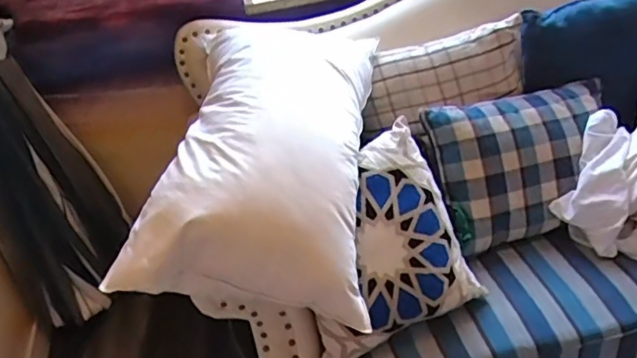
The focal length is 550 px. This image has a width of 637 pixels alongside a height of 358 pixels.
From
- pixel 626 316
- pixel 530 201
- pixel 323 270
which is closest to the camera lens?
pixel 323 270

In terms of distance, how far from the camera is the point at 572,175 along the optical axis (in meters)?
1.285

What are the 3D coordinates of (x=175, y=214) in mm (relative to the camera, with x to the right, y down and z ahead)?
(-227, 56, 873)

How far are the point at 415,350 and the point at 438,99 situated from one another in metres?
0.610

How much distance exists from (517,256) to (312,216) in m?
0.569

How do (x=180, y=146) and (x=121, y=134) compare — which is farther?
(x=121, y=134)

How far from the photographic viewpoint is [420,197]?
1103 millimetres

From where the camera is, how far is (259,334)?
112.8cm

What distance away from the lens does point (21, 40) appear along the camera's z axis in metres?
1.473

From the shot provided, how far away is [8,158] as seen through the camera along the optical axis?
1420 millimetres

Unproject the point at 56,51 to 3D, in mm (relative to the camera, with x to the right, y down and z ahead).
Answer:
(-720, -350, 1515)

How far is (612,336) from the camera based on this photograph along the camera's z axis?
110.4 centimetres

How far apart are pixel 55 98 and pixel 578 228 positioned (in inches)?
55.16

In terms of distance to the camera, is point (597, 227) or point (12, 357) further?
point (12, 357)

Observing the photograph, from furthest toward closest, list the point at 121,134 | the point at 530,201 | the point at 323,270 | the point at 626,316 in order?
the point at 121,134, the point at 530,201, the point at 626,316, the point at 323,270

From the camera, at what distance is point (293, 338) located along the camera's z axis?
1138 millimetres

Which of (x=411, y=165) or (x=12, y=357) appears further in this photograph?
(x=12, y=357)

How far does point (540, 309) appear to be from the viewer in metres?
1.156

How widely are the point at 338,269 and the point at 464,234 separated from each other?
0.403 meters

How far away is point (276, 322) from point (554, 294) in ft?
1.949

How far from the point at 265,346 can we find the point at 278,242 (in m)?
0.351

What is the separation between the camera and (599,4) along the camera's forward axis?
1465 mm

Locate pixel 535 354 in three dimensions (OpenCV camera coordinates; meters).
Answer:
(0.432, 0.349, 1.098)
